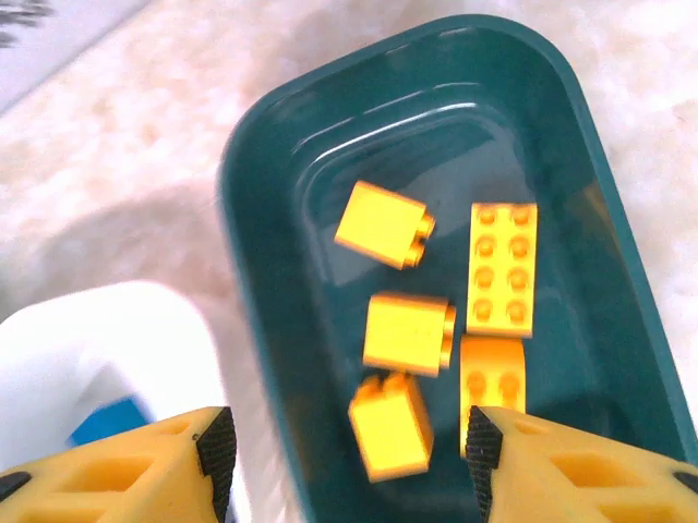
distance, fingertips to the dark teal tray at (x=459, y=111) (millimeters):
197
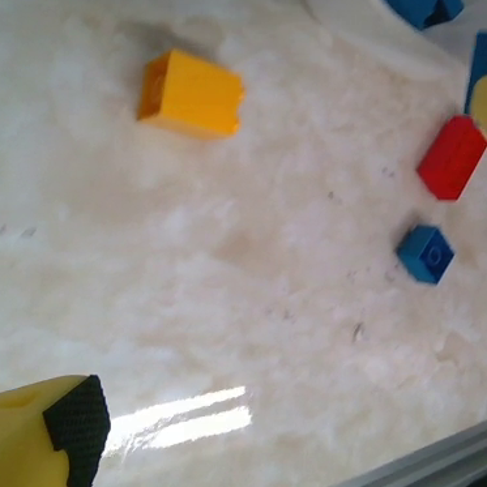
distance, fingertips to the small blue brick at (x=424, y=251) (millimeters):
282
